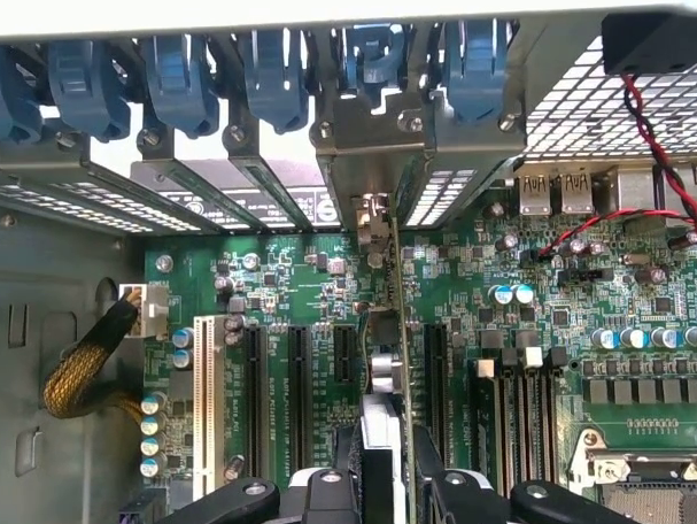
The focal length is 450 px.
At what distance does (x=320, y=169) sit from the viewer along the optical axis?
0.116 m

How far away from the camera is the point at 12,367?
0.476ft

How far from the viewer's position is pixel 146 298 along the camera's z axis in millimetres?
191

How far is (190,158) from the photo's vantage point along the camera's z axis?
0.361ft

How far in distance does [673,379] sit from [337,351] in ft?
0.489

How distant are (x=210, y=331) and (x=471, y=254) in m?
0.123

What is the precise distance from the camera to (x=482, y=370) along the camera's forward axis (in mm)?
186

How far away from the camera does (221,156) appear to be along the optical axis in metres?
0.112

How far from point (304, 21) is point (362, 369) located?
0.165 m

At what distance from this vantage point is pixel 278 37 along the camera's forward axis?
90 millimetres

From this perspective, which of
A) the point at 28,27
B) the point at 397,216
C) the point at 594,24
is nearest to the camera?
the point at 28,27

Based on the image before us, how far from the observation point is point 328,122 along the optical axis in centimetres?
10.3

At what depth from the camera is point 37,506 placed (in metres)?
0.154

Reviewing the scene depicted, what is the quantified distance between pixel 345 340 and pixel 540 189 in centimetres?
10.8

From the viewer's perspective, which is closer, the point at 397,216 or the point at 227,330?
the point at 397,216

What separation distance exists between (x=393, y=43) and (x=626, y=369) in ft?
0.603

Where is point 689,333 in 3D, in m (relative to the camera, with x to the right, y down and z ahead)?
(0.152, 0.032, 0.199)

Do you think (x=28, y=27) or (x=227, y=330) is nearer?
(x=28, y=27)

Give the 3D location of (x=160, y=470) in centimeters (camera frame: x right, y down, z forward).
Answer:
(-8.6, 9.6, 20.4)

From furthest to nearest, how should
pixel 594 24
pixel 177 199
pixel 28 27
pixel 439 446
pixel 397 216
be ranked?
pixel 439 446, pixel 397 216, pixel 177 199, pixel 594 24, pixel 28 27

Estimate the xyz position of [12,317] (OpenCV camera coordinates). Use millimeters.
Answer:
(-110, 18, 146)

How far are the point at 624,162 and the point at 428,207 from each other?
0.274 ft

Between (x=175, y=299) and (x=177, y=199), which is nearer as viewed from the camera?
(x=177, y=199)
